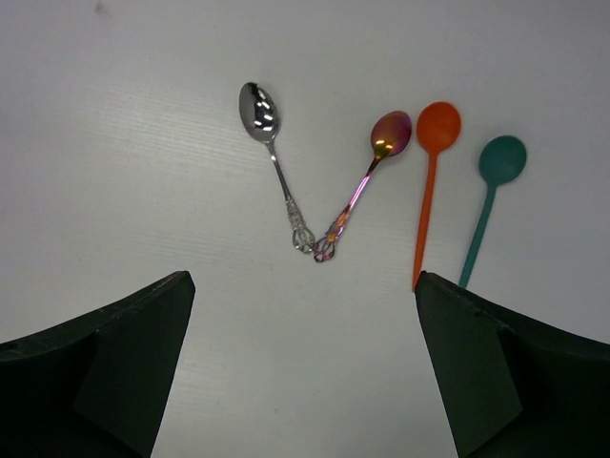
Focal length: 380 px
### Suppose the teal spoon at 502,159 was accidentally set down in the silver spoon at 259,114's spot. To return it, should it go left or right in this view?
Right.

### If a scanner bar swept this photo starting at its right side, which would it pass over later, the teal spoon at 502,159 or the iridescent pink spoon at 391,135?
The iridescent pink spoon.

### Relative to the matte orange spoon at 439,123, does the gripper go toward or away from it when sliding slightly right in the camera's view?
Toward.

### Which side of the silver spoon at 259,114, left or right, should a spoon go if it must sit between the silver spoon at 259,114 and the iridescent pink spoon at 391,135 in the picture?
Right.

